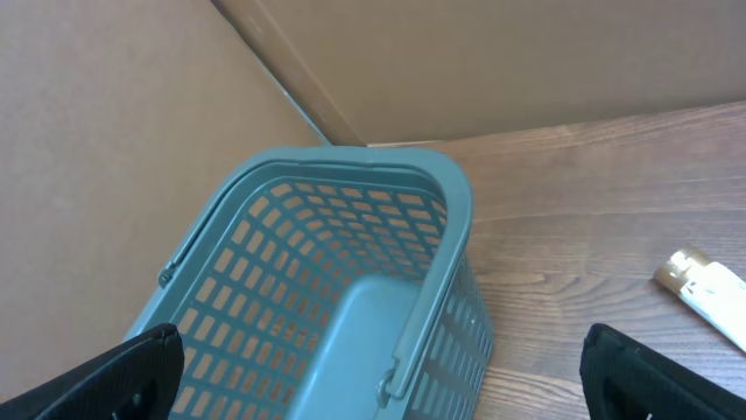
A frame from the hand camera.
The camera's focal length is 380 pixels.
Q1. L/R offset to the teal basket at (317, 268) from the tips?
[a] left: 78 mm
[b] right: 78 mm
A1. a

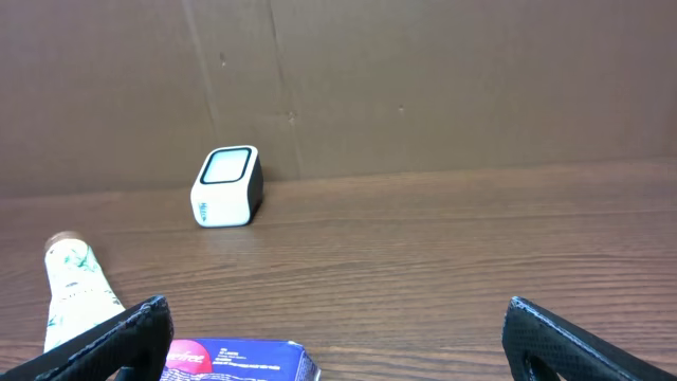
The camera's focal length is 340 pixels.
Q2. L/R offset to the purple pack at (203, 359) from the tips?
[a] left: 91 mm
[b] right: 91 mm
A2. a

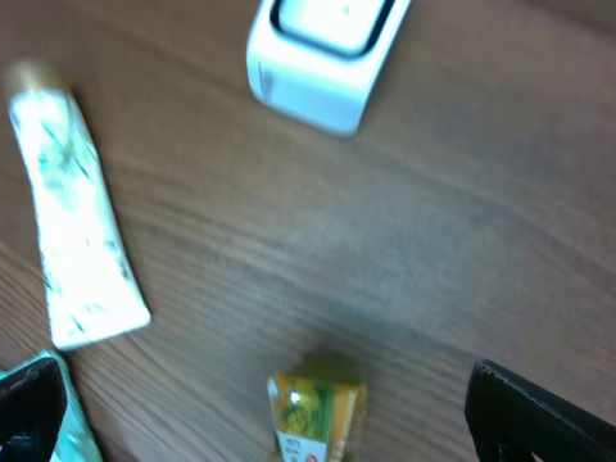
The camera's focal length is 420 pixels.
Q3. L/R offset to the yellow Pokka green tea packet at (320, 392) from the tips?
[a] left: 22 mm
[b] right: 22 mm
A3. b

